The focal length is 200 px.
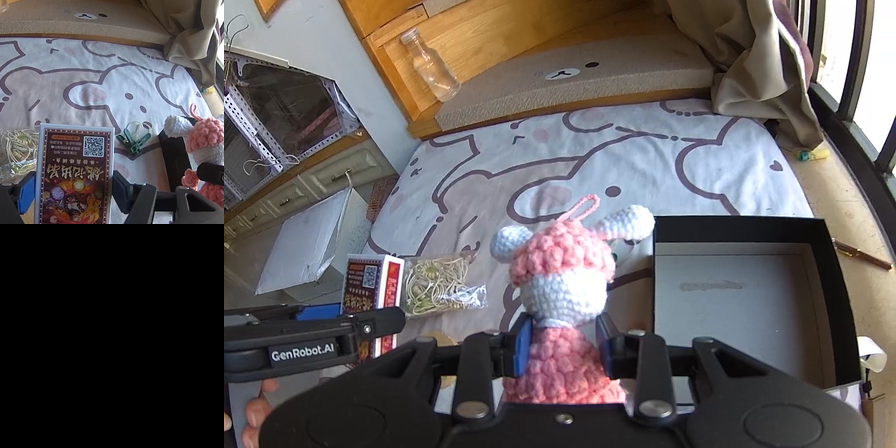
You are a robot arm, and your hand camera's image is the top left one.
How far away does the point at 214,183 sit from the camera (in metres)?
0.166

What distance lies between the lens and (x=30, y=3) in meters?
0.531

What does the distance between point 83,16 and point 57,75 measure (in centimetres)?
23.0

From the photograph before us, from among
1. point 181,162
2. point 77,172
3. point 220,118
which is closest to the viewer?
point 77,172

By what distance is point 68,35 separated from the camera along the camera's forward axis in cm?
53.1

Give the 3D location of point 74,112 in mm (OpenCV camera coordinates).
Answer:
(-72, 0, 378)

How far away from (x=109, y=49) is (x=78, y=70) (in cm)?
15.2

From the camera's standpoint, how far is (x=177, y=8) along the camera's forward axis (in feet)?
2.036

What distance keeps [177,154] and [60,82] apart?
11.20 inches

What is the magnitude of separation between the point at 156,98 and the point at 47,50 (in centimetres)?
30.8

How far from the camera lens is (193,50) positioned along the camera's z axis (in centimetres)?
58.8

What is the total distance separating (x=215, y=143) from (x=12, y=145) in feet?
0.880

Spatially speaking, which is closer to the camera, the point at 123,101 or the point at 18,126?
the point at 18,126

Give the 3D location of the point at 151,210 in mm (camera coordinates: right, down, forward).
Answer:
(18, 40, 75)

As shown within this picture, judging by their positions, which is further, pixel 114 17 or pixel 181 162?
pixel 114 17

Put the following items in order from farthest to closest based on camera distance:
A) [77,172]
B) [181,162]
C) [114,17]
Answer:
[114,17]
[181,162]
[77,172]

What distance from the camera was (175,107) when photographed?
48.1 cm

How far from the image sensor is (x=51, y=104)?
37.5 cm

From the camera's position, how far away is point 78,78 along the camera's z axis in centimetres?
44.4

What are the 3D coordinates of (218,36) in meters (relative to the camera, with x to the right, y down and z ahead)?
(0.352, -0.244, 0.539)

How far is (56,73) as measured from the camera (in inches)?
17.24

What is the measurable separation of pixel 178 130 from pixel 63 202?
137 mm
